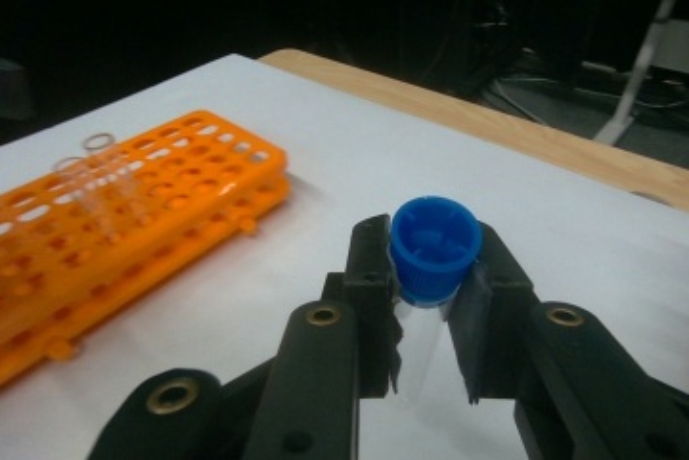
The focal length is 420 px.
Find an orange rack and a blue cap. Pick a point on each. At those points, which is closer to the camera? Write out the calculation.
Orange rack: pixel (85, 234), depth ≈ 25.9 cm
Blue cap: pixel (437, 236), depth ≈ 8.9 cm
Depths: 8.9 < 25.9
Answer: blue cap
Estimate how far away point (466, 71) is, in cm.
162.4
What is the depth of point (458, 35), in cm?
147.4
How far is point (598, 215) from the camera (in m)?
0.328
